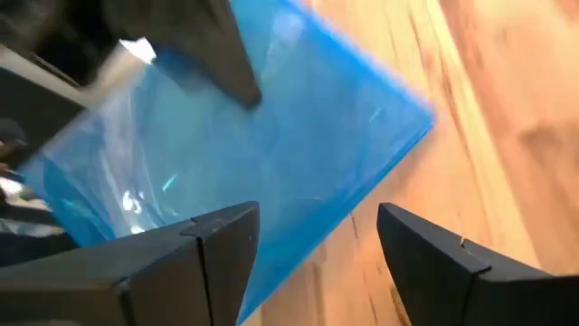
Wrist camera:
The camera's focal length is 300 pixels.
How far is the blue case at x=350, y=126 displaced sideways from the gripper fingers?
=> 2.3 centimetres right
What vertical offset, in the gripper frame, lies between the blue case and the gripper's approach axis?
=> 1.5 centimetres up
